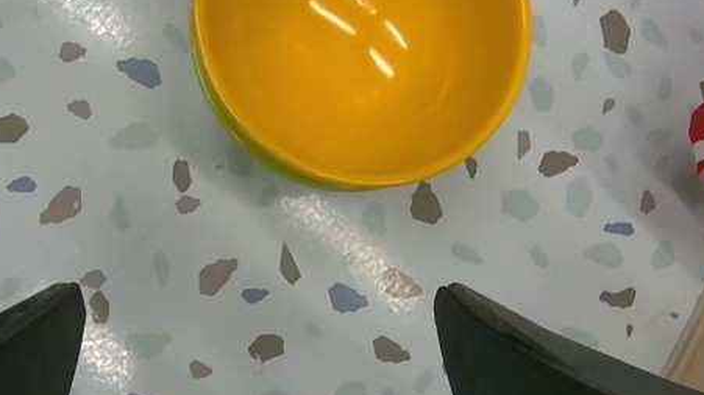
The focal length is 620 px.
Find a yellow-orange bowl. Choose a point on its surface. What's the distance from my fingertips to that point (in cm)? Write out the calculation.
Where the fingertips would meet: pixel (256, 299), depth ≈ 14.9 cm
Yellow-orange bowl: pixel (362, 21), depth ≈ 24.1 cm
Forward = object depth - fingertip depth = 24.1 - 14.9 = 9.2 cm
Right of the fingertips ≈ 4.1 cm
Down from the fingertips ≈ -9.8 cm
Straight-line distance = √(forward² + right² + down²) = √(9.2² + 4.1² + (-9.8)²) = 14.1 cm
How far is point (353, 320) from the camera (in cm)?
27.9
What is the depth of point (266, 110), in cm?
23.3
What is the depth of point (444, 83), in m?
0.226
